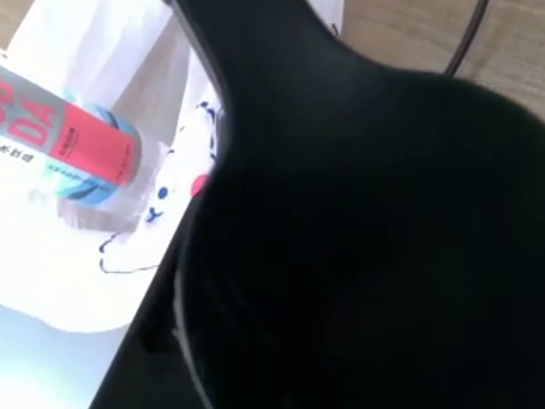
[request] what is distance of the surface at (111, 94) to the camera
[reply] 36.2 centimeters
[request] depth check: the bottle at pixel (2, 119) beyond the surface at (77, 176)? Reply YES or NO.
[reply] NO
[request] From the viewpoint of this shot, is the surface at (147, 224) under 12 centimeters away? Reply YES or NO.
[reply] NO
[request] Distance of the surface at (536, 6) from the lens?
[reply] 26.4 centimeters
[request] Distance from the surface at (60, 145) to the bottle at pixel (2, 119)?
[reply] 3.1 centimeters
[request] Not the pixel distance, the real one: how far is the surface at (111, 94) from the surface at (544, 90)?
[reply] 27.3 centimeters
